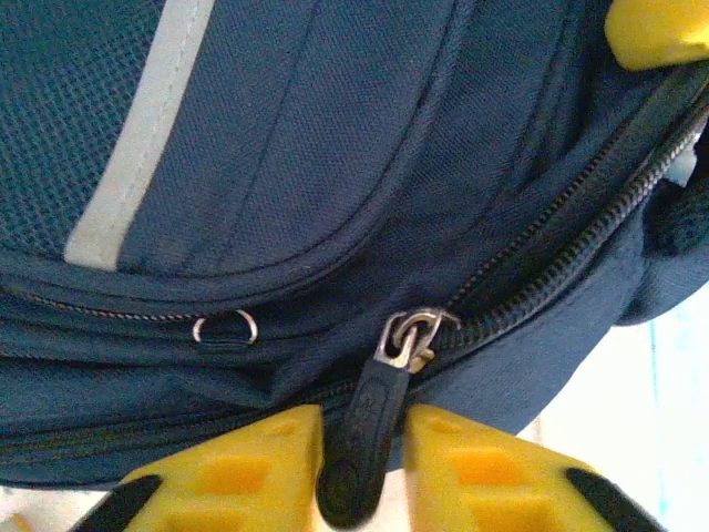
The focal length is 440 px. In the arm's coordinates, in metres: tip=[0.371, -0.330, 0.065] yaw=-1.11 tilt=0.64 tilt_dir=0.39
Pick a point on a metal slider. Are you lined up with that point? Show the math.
Metal slider: at (412, 336)
Where the gripper would land if it went straight down: (362, 427)
Gap right in the picture ≈ 0.010 m
Gap up in the picture ≈ 0.018 m
Picture right, in the arm's axes = (cos(yaw), sin(yaw)) = (cos(-1.11), sin(-1.11)) = (0.445, -0.896)
Picture up, in the arm's axes = (-sin(yaw), cos(yaw)) = (0.896, 0.445)
Move = gap right × picture right + gap up × picture up = 0.010 × (0.445, -0.896) + 0.018 × (0.896, 0.445) = (0.021, -0.001) m
New position = tip + move = (0.371, -0.330) + (0.021, -0.001) = (0.392, -0.331) m
Distance to move = √(0.021² + (-0.001)²) = 0.021 m
Lined up (within 0.02 m)? 0.021 ≥ 0.02, so no
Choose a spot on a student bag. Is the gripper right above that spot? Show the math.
Student bag: at (334, 133)
Where the gripper would land if it went straight down: (362, 427)
Gap right in the picture ≈ -0.006 m
Gap up in the picture ≈ 0.058 m
Picture right, in the arm's axes = (cos(yaw), sin(yaw)) = (cos(-1.11), sin(-1.11)) = (0.445, -0.896)
Picture up, in the arm's axes = (-sin(yaw), cos(yaw)) = (0.896, 0.445)
Move = gap right × picture right + gap up × picture up = -0.006 × (0.445, -0.896) + 0.058 × (0.896, 0.445) = (0.049, 0.031) m
New position = tip + move = (0.371, -0.330) + (0.049, 0.031) = (0.420, -0.299) m
Distance to move = √(0.049² + 0.031²) = 0.058 m
Lined up (within 0.02 m)? 0.058 ≥ 0.02, so no
